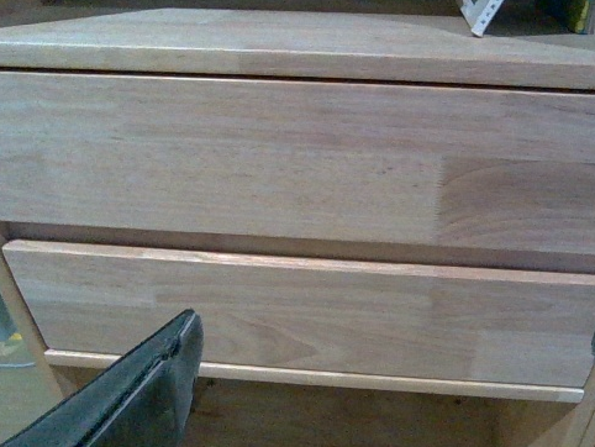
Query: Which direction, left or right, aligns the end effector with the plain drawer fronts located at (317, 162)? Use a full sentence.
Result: Horizontally, the plain drawer fronts located at (317, 162) are offset from the gripper to the left.
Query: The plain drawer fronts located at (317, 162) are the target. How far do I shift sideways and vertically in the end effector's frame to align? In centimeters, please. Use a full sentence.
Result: To line the gripper up with the plain drawer fronts located at (317, 162) in its own frame, it should move 3.4 cm left and 7.4 cm down.
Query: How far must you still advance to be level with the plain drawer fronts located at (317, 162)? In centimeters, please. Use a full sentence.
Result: Moving straight along its axis, the tool tip reaches the level of the plain drawer fronts located at (317, 162) after 27.2 cm.
